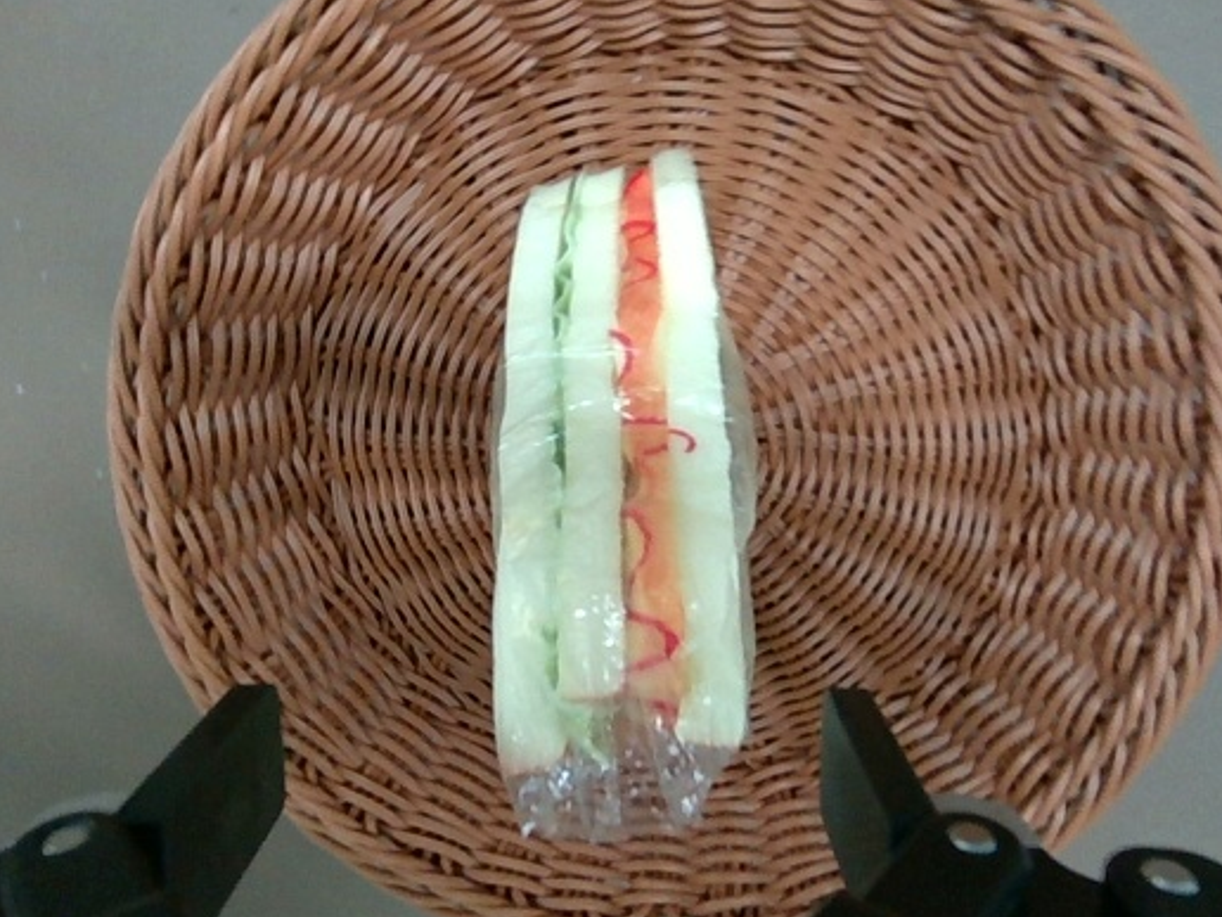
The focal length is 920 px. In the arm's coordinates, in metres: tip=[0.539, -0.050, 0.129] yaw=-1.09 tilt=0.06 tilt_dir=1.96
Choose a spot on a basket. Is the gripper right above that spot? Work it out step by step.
Basket: at (1002, 299)
Going straight down, the gripper lands at: (561, 692)
Gap right in the image ≈ 0.114 m
Gap up in the image ≈ 0.066 m
Image right, in the arm's axes = (cos(yaw), sin(yaw)) = (cos(-1.09), sin(-1.09)) = (0.462, -0.887)
Image up, in the arm's axes = (-sin(yaw), cos(yaw)) = (0.887, 0.462)
Move = gap right · image right + gap up · image up = 0.114 · (0.462, -0.887) + 0.066 · (0.887, 0.462) = (0.111, -0.071) m
New position = tip + move = (0.539, -0.050) + (0.111, -0.071) = (0.650, -0.121) m
Distance to move = √(0.111² + (-0.071)²) = 0.132 m
Lined up (within 0.02 m)? 0.132 ≥ 0.02, so no
